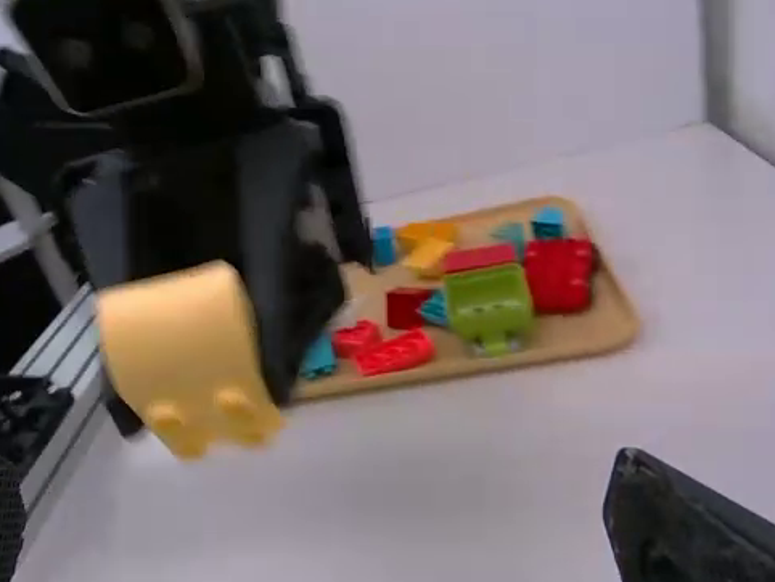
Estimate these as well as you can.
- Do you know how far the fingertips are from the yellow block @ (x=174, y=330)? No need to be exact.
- 5 cm from the fingertips.
